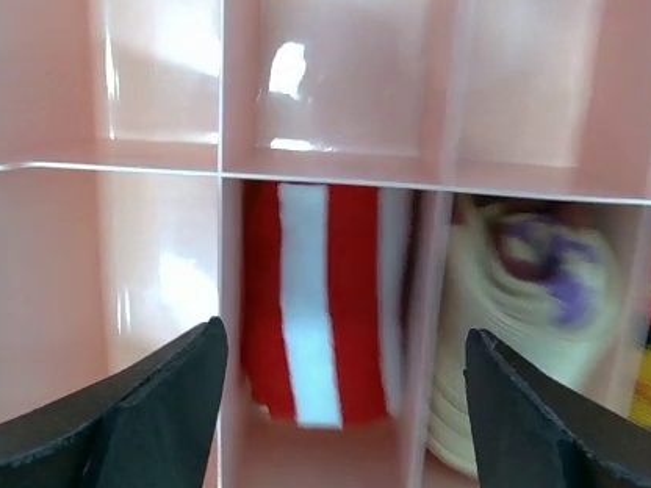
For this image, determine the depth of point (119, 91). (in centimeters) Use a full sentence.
The z-distance from the camera to point (119, 91) is 21.4 centimeters.
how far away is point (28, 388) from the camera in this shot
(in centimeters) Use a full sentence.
The depth of point (28, 388) is 20.5 centimeters.
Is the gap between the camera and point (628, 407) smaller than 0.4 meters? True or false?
true
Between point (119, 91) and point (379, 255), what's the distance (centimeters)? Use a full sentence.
Going straight from point (119, 91) to point (379, 255) covers 10.9 centimeters.
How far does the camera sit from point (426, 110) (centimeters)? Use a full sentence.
Measured from the camera, point (426, 110) is 20.3 centimeters away.
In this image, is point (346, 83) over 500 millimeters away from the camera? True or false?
false
